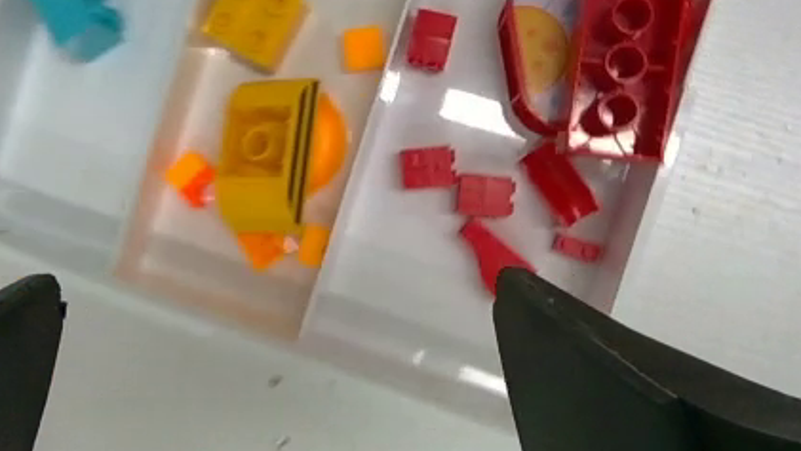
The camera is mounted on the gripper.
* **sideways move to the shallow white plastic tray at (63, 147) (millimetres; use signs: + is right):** -100
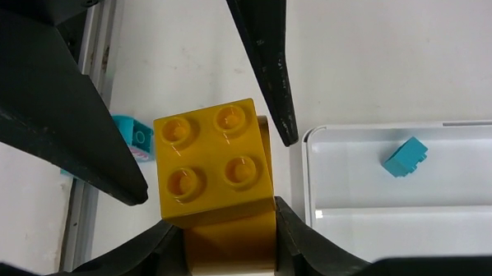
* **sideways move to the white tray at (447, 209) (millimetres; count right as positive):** 210
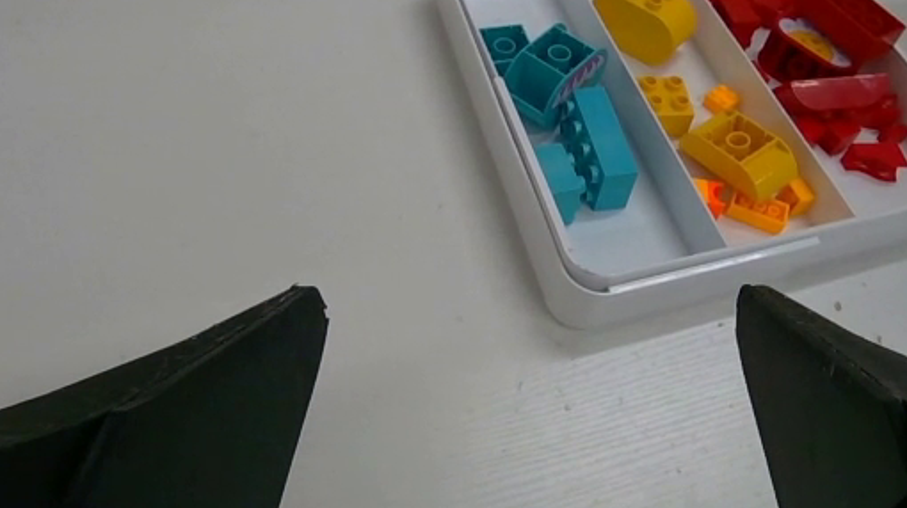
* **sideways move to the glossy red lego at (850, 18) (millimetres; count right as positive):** 192
